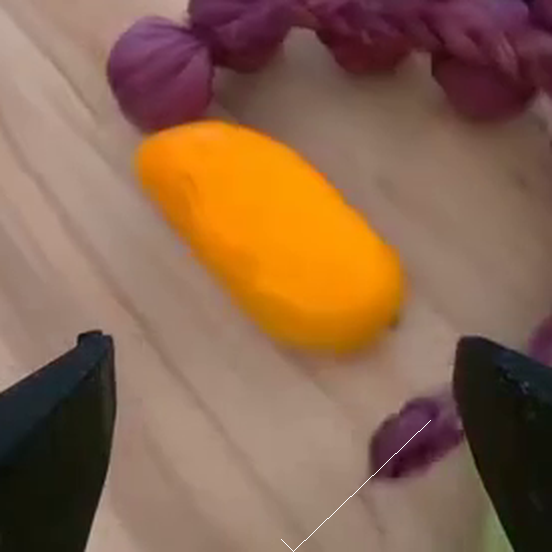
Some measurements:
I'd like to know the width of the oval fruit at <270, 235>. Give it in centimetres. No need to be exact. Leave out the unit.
5

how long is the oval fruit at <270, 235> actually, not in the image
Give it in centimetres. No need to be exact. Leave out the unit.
11

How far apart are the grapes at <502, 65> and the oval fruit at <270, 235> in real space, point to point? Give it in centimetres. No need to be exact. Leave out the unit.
11

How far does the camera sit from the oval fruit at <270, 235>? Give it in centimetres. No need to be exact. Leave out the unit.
23

